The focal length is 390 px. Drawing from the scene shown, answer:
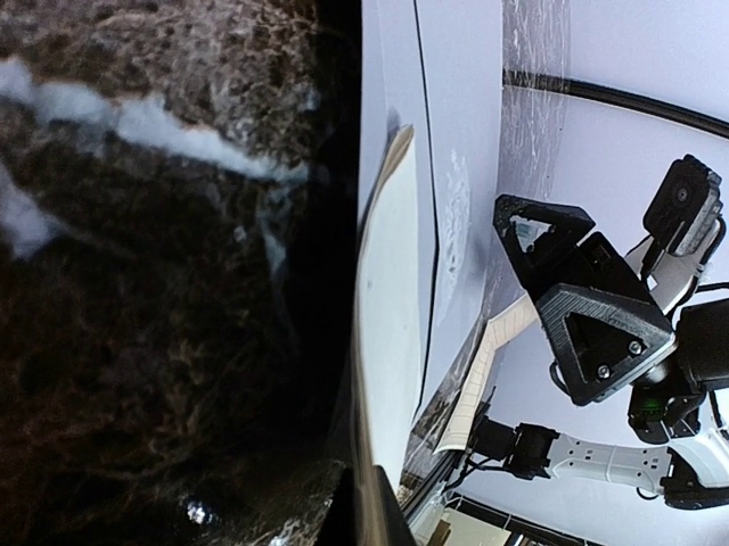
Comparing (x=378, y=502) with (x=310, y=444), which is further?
(x=310, y=444)

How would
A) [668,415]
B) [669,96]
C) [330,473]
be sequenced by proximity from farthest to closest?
[669,96]
[668,415]
[330,473]

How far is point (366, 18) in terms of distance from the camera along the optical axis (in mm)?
67

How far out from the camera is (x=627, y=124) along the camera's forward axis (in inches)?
28.03

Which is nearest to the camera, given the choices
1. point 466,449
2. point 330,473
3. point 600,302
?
point 330,473

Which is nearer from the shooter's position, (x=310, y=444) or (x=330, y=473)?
(x=310, y=444)

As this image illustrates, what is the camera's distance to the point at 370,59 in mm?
73

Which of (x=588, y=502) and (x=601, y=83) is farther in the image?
(x=601, y=83)

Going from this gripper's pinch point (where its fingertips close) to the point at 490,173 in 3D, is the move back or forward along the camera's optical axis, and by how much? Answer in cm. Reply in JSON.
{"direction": "forward", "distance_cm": 9.7}

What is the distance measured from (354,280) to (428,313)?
67 millimetres

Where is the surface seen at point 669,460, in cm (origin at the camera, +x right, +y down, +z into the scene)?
(42.4, 25.0, 36.6)

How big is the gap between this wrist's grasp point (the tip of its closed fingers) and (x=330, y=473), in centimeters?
3.7

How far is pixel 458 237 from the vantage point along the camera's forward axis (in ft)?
0.542

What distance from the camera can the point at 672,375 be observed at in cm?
23.2

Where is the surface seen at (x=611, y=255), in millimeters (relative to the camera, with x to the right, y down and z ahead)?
(165, -12, 215)

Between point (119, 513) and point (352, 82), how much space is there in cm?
9.3

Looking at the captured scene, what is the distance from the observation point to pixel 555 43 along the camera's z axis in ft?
1.098

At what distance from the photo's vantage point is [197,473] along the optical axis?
66mm

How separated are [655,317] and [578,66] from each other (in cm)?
80.0

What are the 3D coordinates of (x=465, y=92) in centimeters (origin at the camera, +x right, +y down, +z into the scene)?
(4.0, -6.7, 12.9)

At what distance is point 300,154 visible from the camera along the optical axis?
0.222ft

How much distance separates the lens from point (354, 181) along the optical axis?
86 millimetres

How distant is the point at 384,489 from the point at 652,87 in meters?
0.964

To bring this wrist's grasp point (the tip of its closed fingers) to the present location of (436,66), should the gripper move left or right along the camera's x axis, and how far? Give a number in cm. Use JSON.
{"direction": "right", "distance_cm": 2.2}

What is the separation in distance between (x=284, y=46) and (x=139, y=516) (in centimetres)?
8.6

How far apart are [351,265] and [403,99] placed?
0.146 feet

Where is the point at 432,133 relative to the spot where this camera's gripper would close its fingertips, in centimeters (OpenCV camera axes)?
(2.1, -9.7, 2.1)
